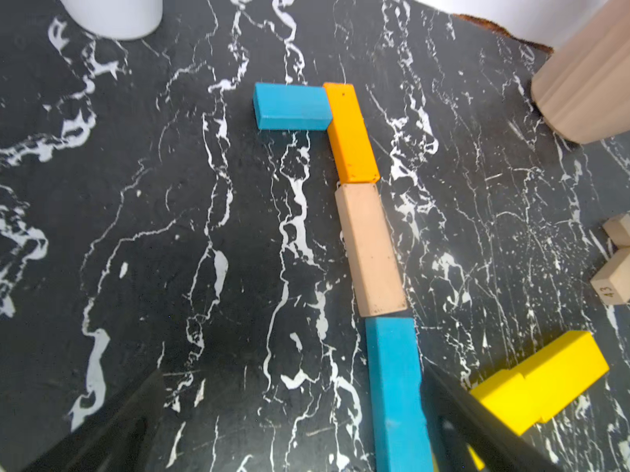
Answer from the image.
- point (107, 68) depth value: 7 inches
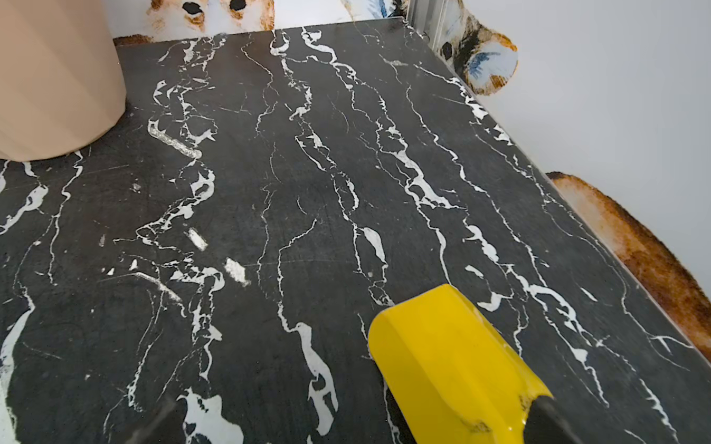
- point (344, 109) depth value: 12 inches
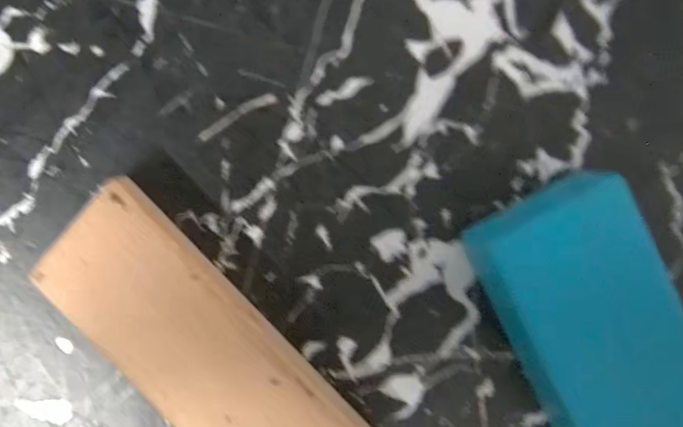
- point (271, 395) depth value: 5 inches
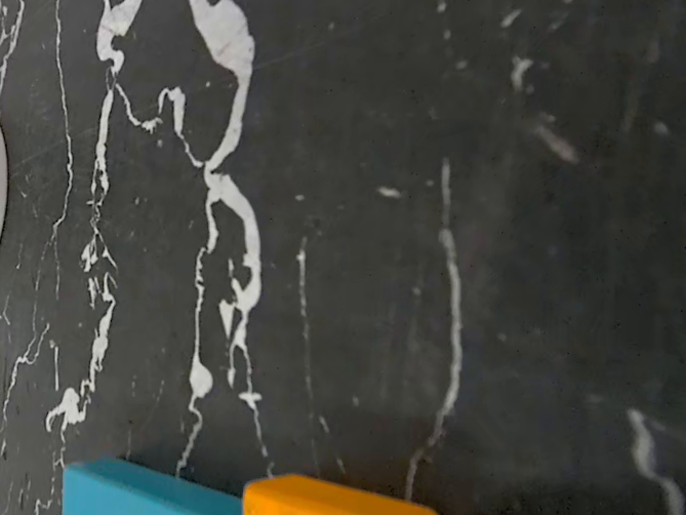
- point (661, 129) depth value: 4 inches
